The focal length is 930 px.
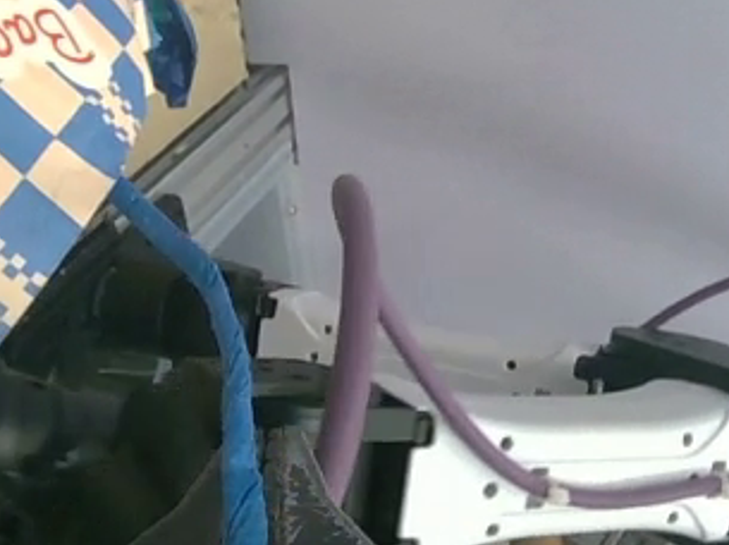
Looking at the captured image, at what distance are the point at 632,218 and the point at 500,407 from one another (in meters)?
0.48

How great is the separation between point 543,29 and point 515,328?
0.995ft

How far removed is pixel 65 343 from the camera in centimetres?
60.5

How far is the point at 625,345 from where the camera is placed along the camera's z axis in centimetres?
46.5

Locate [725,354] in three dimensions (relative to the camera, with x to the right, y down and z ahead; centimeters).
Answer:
(17.0, 3.9, 44.5)

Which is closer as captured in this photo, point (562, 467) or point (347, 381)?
point (347, 381)

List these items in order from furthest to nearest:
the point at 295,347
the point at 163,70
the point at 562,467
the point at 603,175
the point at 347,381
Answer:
the point at 603,175, the point at 295,347, the point at 163,70, the point at 562,467, the point at 347,381

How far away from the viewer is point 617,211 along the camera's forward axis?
2.620 feet

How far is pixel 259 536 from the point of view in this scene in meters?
0.10

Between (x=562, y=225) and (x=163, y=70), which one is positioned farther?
(x=562, y=225)

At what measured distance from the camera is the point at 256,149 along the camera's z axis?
822 millimetres

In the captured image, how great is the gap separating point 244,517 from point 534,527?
0.28 metres

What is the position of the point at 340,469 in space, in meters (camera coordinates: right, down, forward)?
(-0.008, 0.062, 0.293)

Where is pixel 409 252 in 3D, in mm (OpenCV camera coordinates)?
(43, -20, 911)

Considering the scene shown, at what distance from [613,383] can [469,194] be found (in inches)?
15.95

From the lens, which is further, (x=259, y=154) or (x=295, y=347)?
(x=259, y=154)

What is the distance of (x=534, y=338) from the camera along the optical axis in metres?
0.91

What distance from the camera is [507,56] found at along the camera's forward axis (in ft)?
2.49

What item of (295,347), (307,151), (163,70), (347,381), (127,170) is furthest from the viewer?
(307,151)

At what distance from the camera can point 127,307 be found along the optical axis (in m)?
0.62

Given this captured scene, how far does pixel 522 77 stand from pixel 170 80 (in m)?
0.38

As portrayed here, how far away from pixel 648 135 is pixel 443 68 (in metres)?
0.17

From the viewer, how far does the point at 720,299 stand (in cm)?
80.7
